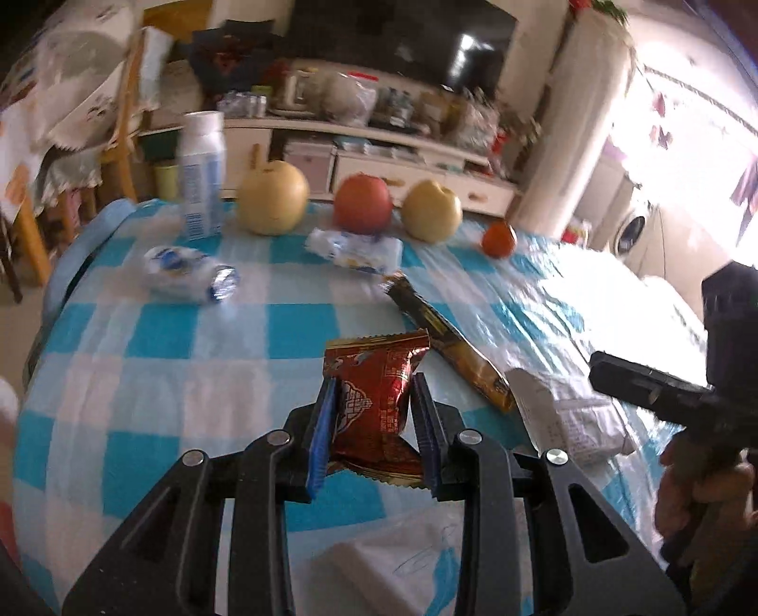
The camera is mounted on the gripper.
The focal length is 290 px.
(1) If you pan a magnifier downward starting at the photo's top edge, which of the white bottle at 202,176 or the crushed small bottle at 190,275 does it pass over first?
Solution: the white bottle
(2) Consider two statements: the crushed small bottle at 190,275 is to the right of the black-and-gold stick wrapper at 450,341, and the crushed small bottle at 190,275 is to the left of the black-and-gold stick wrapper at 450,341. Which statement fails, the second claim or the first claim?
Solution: the first claim
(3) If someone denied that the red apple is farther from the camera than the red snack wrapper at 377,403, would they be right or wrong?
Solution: wrong
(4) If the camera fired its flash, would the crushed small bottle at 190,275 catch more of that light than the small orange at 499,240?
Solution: yes
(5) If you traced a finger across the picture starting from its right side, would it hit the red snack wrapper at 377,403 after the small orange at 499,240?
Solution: yes
